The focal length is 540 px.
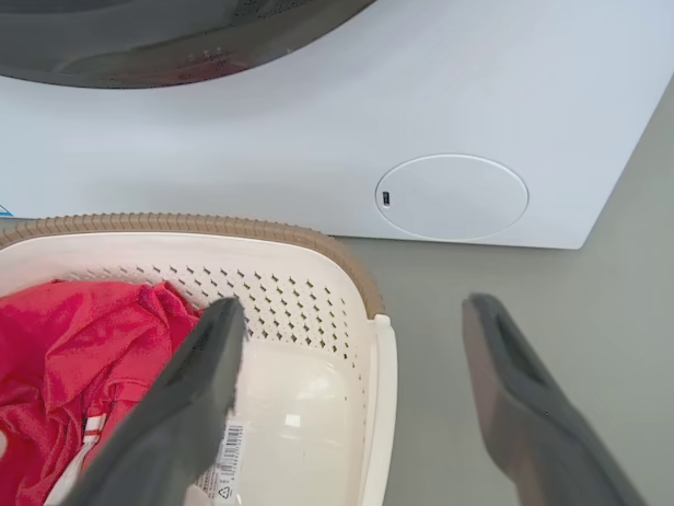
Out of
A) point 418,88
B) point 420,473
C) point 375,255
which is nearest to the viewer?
point 418,88

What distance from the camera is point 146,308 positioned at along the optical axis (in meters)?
0.38

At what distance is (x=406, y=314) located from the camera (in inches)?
17.56

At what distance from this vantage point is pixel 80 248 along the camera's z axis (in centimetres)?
36.1

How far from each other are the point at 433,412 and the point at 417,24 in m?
0.28

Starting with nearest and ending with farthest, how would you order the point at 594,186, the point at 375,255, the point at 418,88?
the point at 418,88
the point at 594,186
the point at 375,255

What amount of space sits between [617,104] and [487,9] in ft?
0.31

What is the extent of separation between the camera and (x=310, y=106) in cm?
31.1

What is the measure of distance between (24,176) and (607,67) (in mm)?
437

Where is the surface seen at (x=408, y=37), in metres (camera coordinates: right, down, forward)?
(0.035, -0.105, 0.256)

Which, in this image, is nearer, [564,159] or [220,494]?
[564,159]

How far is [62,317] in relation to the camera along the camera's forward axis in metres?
0.36

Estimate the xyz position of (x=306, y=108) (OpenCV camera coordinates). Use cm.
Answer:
(-1.8, -8.5, 31.4)

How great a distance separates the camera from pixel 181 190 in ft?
1.38

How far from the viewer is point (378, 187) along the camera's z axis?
0.38 m

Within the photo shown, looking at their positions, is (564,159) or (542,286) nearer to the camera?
(564,159)

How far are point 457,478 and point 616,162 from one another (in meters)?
0.24

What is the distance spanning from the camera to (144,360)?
364 millimetres

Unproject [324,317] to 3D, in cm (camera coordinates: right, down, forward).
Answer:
(-0.9, 4.5, 38.3)

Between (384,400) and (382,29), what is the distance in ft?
0.60

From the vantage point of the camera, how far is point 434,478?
0.39 meters

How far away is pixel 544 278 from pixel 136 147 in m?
0.33
